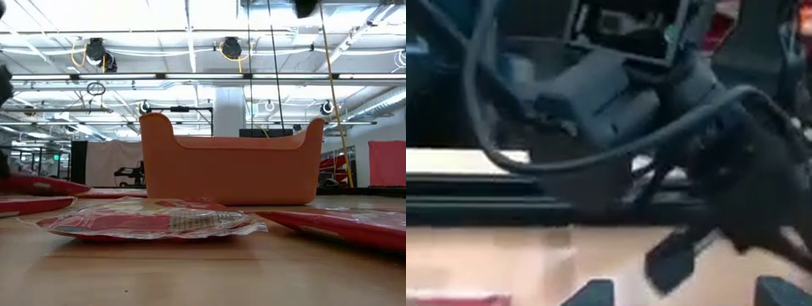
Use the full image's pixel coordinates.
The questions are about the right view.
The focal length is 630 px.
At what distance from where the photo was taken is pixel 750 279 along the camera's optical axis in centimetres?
48.1

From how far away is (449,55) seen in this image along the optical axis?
48.4cm

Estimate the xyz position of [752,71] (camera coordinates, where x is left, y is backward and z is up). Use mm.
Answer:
(-115, -506, 64)

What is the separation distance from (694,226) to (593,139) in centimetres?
11.0

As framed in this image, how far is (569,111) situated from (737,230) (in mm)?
140

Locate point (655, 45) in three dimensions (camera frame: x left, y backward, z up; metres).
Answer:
(-0.026, -0.359, 0.059)

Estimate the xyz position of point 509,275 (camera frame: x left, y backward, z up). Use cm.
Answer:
(7.3, -46.5, -9.1)

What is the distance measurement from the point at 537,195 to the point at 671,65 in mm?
242

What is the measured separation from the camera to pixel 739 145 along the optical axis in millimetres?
368

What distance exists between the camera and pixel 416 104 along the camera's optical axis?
2.599 m

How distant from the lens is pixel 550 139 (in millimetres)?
347

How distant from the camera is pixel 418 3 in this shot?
0.466 meters

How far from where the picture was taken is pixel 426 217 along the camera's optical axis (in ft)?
1.718

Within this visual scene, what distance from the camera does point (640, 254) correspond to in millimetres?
504

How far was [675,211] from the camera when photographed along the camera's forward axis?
1.811ft
